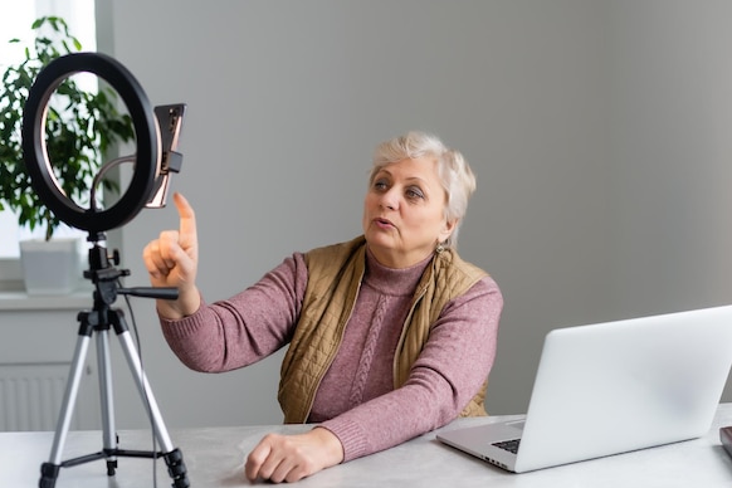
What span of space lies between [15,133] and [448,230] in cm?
162

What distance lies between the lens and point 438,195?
2.25 metres

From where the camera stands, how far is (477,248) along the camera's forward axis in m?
3.34

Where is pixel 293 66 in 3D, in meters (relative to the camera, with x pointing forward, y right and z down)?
(3.25, -0.24, -0.58)

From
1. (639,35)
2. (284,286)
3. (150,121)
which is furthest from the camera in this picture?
(639,35)

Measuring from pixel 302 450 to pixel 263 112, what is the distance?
1880 millimetres

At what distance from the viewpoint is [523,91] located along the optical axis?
3.28 meters

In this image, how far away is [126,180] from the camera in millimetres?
3224

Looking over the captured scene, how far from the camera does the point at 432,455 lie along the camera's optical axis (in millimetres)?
1671

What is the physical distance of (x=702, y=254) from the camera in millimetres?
2536

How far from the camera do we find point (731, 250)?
2.41 m

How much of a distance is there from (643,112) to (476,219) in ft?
2.19

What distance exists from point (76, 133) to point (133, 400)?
0.89 metres

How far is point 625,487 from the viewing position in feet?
4.96

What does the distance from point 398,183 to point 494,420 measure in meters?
0.61

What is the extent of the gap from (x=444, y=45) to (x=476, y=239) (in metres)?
0.65

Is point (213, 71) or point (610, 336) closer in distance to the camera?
point (610, 336)

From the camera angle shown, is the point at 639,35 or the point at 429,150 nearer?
the point at 429,150

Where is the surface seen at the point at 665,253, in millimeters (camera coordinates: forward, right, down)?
(2754, 828, 26)

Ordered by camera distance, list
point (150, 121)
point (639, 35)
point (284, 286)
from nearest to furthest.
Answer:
1. point (150, 121)
2. point (284, 286)
3. point (639, 35)

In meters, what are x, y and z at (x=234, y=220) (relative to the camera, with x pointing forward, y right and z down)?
(3.28, -0.43, -0.08)

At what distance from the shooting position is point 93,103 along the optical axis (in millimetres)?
3138

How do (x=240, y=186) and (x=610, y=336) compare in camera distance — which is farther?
(x=240, y=186)
